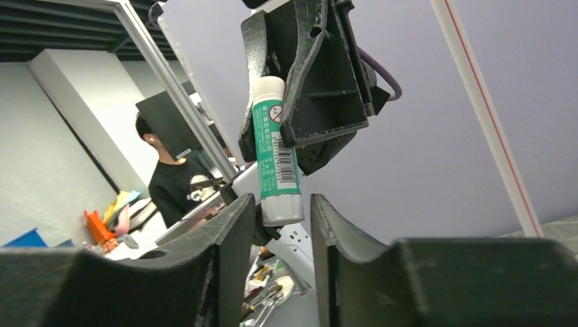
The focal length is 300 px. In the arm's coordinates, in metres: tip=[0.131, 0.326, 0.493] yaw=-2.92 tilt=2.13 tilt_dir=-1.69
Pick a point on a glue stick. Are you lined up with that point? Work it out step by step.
Glue stick: pixel (281, 206)
Going straight down, the gripper lands at: (282, 199)
Gap right in the picture ≈ 0.002 m
Gap up in the picture ≈ -0.019 m
Picture right, in the arm's axes = (cos(yaw), sin(yaw)) = (cos(-2.92), sin(-2.92)) = (-0.976, -0.220)
Picture up, in the arm's axes = (-sin(yaw), cos(yaw)) = (0.220, -0.976)
Move = gap right * picture right + gap up * picture up = 0.002 * (-0.976, -0.220) + (-0.019) * (0.220, -0.976) = (-0.006, 0.018) m
New position = tip + move = (0.131, 0.326) + (-0.006, 0.018) = (0.125, 0.344) m
Length of the move = sqrt((-0.006)^2 + 0.018^2) = 0.019 m
Lined up (within 0.02 m)? 0.019 < 0.02, so yes
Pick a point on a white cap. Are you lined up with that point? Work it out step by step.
White cap: pixel (270, 84)
Going straight down, the gripper lands at: (282, 199)
Gap right in the picture ≈ 0.021 m (measured parallel to the ground, though from here the point appears left of the landing spot)
Gap up in the picture ≈ 0.015 m
Picture right, in the arm's axes = (cos(yaw), sin(yaw)) = (cos(-2.92), sin(-2.92)) = (-0.976, -0.220)
Picture up, in the arm's axes = (-sin(yaw), cos(yaw)) = (0.220, -0.976)
Move = gap right * picture right + gap up * picture up = 0.021 * (-0.976, -0.220) + 0.015 * (0.220, -0.976) = (-0.017, -0.019) m
New position = tip + move = (0.131, 0.326) + (-0.017, -0.019) = (0.114, 0.307) m
Length of the move = sqrt((-0.017)^2 + (-0.019)^2) = 0.025 m
Lined up (within 0.02 m)? 0.025 >= 0.02, so no
